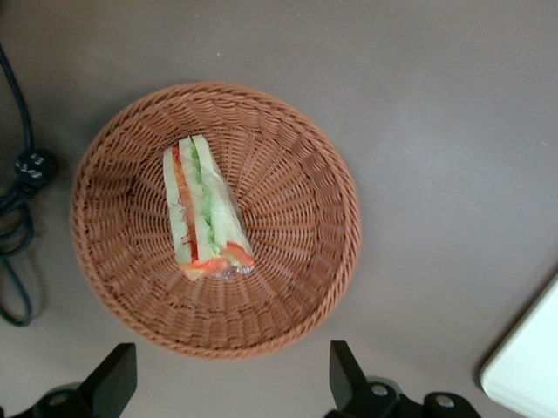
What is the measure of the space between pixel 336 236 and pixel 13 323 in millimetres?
411

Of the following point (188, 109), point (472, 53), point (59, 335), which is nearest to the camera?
point (188, 109)

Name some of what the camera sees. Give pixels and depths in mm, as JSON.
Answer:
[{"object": "sandwich", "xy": [205, 210], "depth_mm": 287}]

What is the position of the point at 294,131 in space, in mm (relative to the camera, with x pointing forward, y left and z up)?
(323, -12, 79)

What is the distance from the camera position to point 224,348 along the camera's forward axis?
373mm

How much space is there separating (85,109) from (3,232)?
175 millimetres

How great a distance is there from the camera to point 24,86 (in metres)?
0.356

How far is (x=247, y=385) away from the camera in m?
0.447

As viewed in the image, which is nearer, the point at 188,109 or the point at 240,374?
the point at 188,109

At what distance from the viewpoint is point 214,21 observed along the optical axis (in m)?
0.342

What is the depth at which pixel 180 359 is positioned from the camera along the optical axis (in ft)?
1.433

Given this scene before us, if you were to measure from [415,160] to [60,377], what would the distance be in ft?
1.720

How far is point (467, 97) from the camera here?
361 millimetres

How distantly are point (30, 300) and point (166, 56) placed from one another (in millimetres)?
340

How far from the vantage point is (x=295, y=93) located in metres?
0.359

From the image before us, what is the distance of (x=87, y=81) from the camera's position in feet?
1.165

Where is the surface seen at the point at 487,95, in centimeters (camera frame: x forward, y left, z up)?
(36.1, -22.2, 12.7)

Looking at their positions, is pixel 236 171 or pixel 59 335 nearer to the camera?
pixel 236 171
